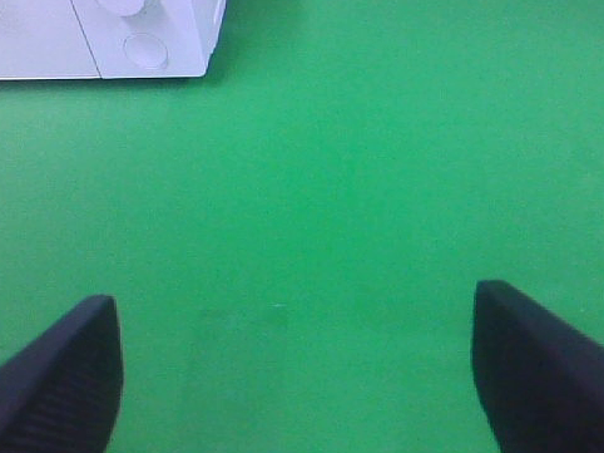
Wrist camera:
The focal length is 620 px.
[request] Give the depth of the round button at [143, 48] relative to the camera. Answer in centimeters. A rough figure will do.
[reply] Maybe 51 cm.
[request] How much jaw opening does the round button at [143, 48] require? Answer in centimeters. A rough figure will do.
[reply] Somewhere near 3 cm.
